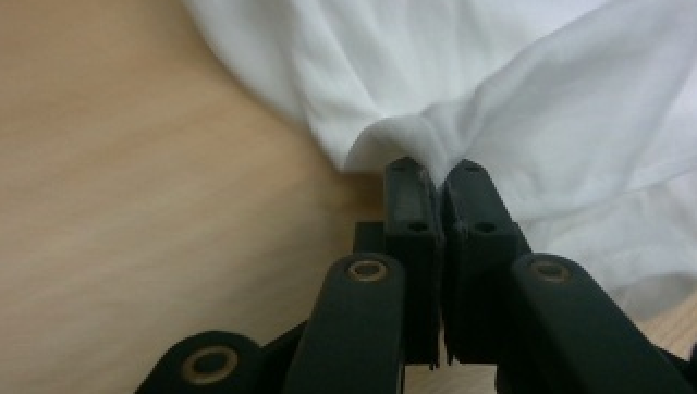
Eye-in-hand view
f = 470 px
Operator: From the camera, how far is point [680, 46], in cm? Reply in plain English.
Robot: The range from the camera to point [680, 46] is 17.1 cm.
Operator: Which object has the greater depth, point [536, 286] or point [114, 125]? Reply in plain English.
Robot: Ranking point [536, 286] and point [114, 125] by depth, the farther comes out as point [114, 125].
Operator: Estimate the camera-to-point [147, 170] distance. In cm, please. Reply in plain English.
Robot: From the lens, point [147, 170] is about 14.4 cm away.
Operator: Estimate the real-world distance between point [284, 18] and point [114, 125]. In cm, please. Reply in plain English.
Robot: Taking depth into account, point [284, 18] and point [114, 125] are 6.1 cm apart.
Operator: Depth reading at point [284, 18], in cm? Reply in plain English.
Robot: The camera sees point [284, 18] at a depth of 13.9 cm.
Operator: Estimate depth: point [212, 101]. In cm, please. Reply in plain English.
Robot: Point [212, 101] is at a depth of 15.5 cm.
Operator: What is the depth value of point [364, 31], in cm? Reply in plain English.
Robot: Relative to the camera, point [364, 31] sits at a depth of 15.1 cm.
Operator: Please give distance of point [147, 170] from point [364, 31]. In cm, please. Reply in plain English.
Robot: As the crow flies, point [147, 170] to point [364, 31] is 7.9 cm.
